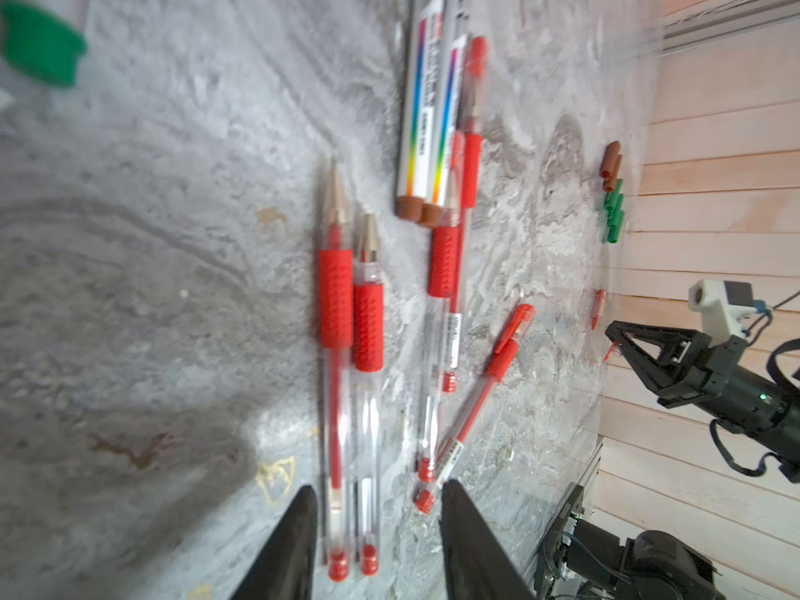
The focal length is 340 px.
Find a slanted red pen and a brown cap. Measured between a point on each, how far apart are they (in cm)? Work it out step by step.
Slanted red pen: at (370, 323), depth ≈ 11.5 cm
Brown cap: at (407, 204), depth ≈ 12.5 cm
Offset across the image ≈ 4.2 cm
Depth offset = 12.5 − 11.5 = 1.0 cm
Total distance = √(offset across the image² + depth offset²) = √(4.2² + 1.0²) = 4.3 cm
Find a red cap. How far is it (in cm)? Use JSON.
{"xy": [370, 554], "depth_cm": 13.8}
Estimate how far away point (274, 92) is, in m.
0.089
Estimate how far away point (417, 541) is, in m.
0.177
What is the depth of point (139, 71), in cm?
6.8
